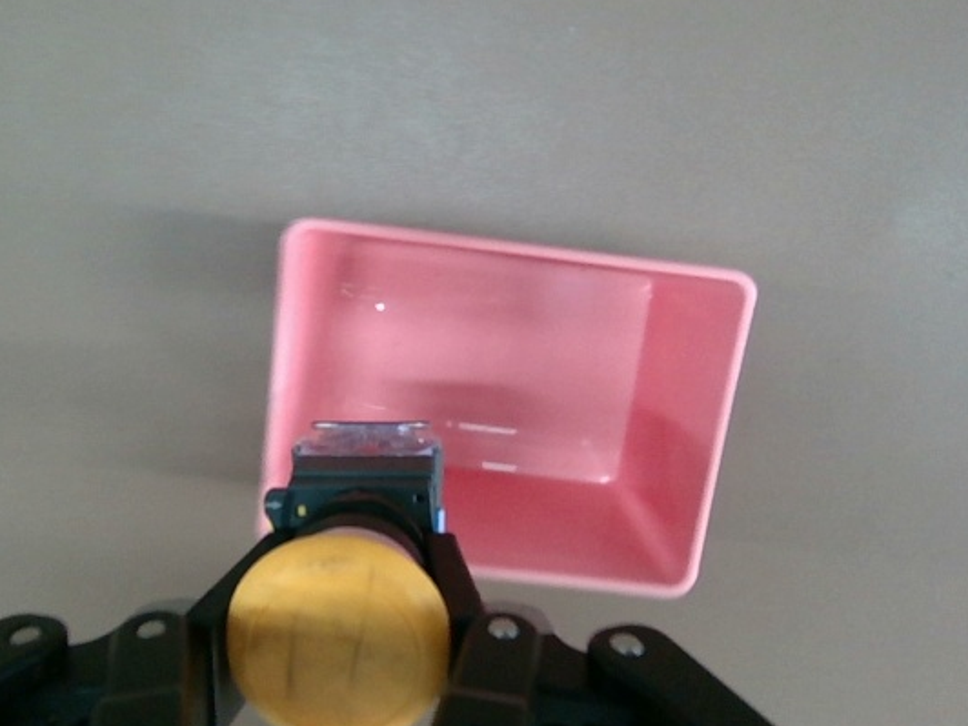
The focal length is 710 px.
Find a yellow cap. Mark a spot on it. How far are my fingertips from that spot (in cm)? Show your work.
Where the fingertips would meet: pixel (362, 573), depth ≈ 16.4 cm
Yellow cap: pixel (337, 628), depth ≈ 11.5 cm
Ahead = object depth - fingertip depth = 11.5 - 16.4 = -4.9 cm
Right of the fingertips ≈ -0.1 cm
Down from the fingertips ≈ -0.9 cm
Total distance = √(ahead² + right² + down²) = √((-4.9)² + (-0.1)² + (-0.9)²) = 5.0 cm
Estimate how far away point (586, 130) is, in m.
0.275
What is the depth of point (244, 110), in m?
0.275
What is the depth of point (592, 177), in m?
0.278
